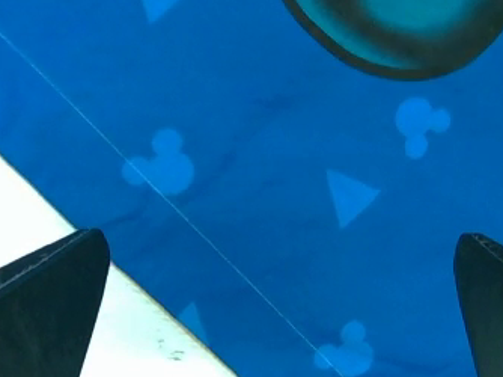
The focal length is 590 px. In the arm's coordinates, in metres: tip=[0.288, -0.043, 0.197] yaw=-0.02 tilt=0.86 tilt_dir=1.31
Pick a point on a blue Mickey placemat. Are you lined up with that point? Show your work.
Blue Mickey placemat: at (220, 56)
Going straight down, the gripper lands at: (204, 186)
Error right in the picture ≈ 0.009 m
Error up in the picture ≈ 0.070 m
Picture right, in the arm's axes = (cos(yaw), sin(yaw)) = (cos(-0.02), sin(-0.02)) = (1.000, -0.020)
Picture up, in the arm's axes = (-sin(yaw), cos(yaw)) = (0.020, 1.000)
Move = error right × picture right + error up × picture up = 0.009 × (1.000, -0.020) + 0.070 × (0.020, 1.000) = (0.010, 0.070) m
New position = tip + move = (0.288, -0.043) + (0.010, 0.070) = (0.298, 0.027) m
Distance to move = √(0.010² + 0.070²) = 0.071 m
Lined up (within 0.02 m)? 0.071 ≥ 0.02, so no
